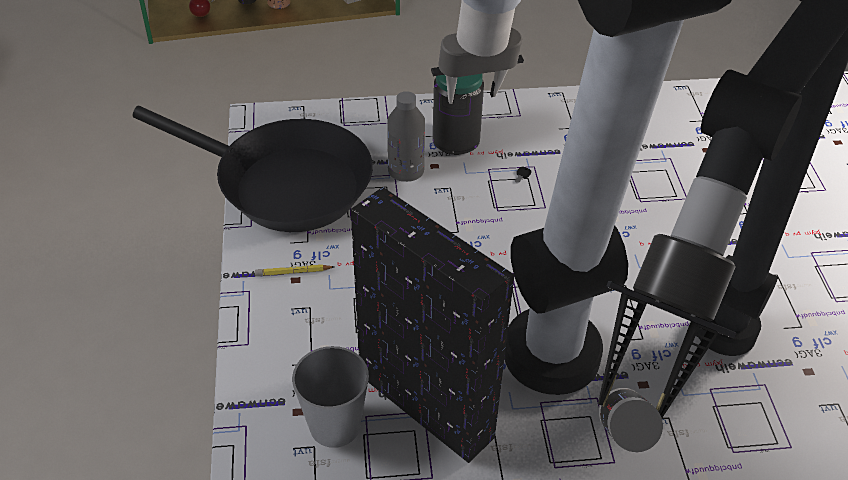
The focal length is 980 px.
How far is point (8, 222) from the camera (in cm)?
264.2
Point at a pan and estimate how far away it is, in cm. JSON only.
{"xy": [284, 170], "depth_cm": 158.0}
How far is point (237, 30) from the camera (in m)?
3.264
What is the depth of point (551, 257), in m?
1.141
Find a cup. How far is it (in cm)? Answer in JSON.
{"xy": [331, 387], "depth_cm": 124.8}
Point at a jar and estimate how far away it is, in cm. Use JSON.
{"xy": [458, 117], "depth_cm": 155.4}
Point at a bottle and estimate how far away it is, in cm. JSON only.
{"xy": [631, 420], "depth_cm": 85.0}
